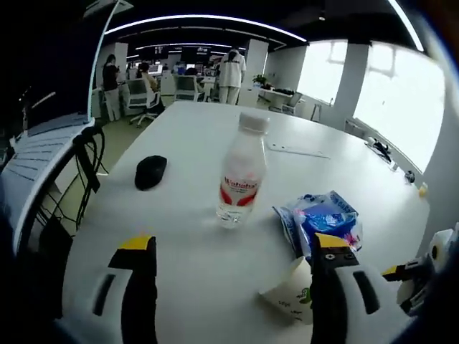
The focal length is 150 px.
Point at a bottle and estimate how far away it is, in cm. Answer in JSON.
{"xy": [244, 163], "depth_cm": 16.2}
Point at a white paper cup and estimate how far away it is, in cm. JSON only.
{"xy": [300, 279], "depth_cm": 11.9}
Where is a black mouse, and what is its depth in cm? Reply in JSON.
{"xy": [150, 168], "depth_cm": 27.7}
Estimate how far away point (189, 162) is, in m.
0.36
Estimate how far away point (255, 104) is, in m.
3.11
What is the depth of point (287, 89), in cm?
314.7
